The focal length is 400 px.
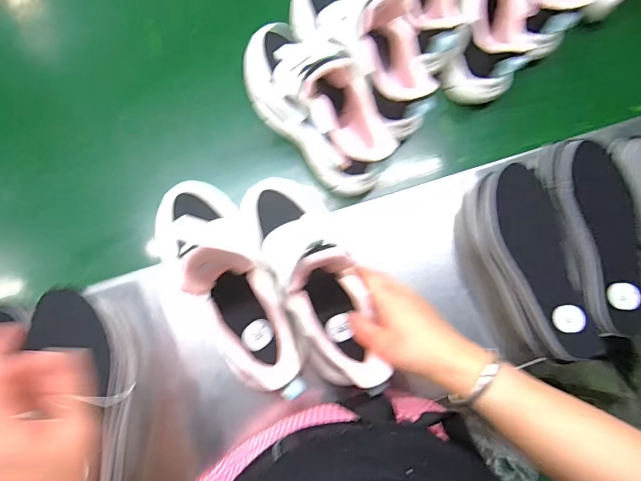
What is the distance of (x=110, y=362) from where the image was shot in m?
0.377

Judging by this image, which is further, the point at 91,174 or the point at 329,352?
the point at 91,174

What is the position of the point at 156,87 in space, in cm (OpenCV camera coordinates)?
(-21.2, -19.6, 50.6)

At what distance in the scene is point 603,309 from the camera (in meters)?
0.439

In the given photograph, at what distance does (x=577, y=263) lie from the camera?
452 mm

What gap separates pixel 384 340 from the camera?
35.1 cm

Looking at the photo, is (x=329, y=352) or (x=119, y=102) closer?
(x=329, y=352)

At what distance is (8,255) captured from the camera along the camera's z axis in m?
0.464

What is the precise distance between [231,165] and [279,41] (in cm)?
16.3

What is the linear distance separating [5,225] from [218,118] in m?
0.289

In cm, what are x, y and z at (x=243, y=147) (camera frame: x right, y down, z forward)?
(-10.2, -12.3, 52.5)

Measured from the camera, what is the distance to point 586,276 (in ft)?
1.471

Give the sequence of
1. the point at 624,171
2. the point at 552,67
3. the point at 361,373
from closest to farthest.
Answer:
1. the point at 361,373
2. the point at 624,171
3. the point at 552,67

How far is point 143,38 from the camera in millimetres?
510

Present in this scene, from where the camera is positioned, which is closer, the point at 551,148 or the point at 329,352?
the point at 329,352

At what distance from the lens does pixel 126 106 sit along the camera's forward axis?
0.501 metres

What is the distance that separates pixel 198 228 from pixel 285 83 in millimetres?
199

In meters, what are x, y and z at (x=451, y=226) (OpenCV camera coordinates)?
(0.175, -0.019, 0.554)

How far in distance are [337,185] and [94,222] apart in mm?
305

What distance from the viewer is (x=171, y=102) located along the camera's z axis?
20.14 inches

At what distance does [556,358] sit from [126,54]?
0.613 metres

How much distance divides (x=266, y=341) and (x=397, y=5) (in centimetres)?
38.4

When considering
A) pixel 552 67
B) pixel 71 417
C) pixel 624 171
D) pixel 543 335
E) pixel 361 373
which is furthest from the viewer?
pixel 552 67
